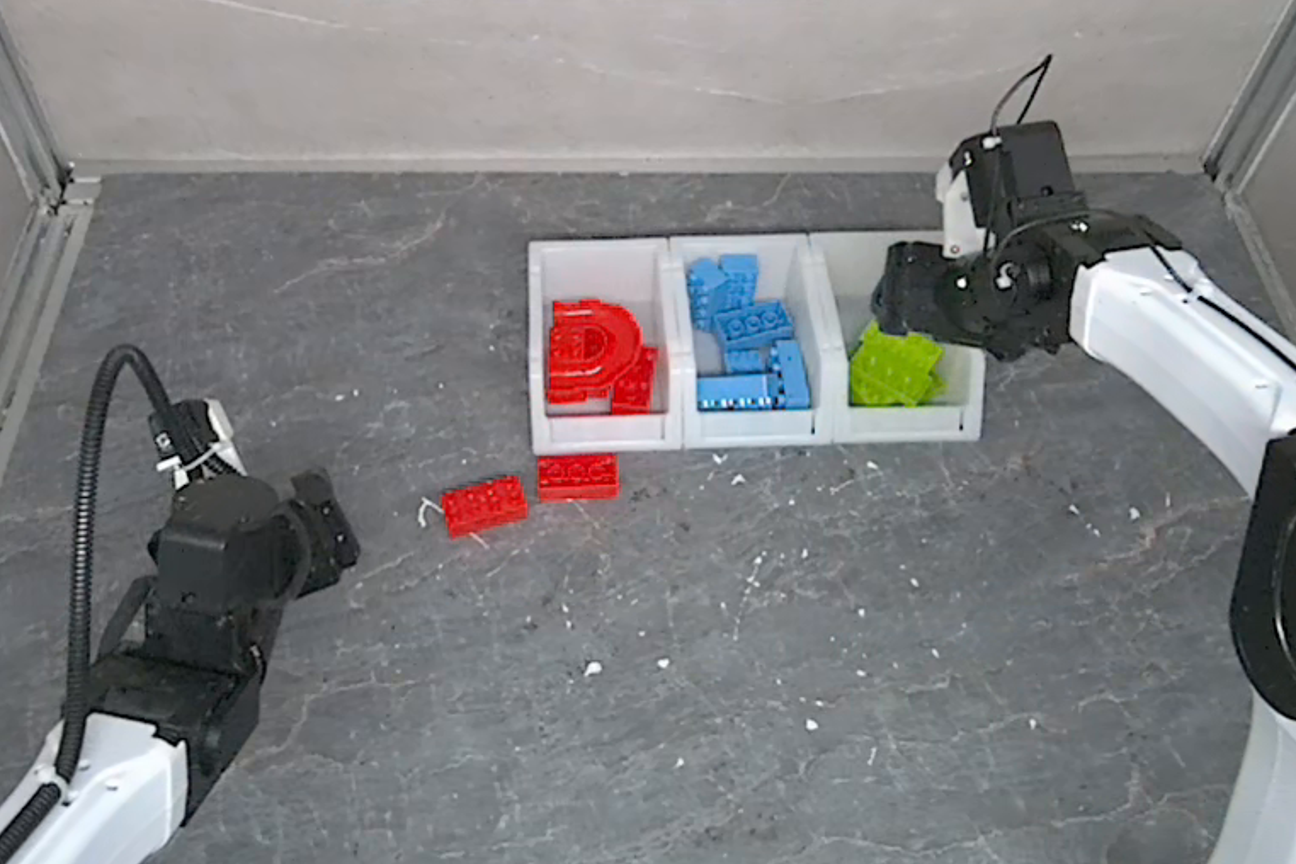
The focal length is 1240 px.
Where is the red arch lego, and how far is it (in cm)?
(597, 352), 103.5 cm
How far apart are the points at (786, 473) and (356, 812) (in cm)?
41.8
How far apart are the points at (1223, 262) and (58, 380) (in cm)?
106.8
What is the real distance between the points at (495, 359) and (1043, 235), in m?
0.520
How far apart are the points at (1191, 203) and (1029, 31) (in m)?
0.261
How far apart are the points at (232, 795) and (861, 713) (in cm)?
44.6
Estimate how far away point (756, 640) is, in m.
0.925
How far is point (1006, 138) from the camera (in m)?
0.777
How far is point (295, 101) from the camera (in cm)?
119.8
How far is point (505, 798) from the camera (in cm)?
85.3
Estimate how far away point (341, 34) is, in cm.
115.2
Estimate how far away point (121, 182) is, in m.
1.230
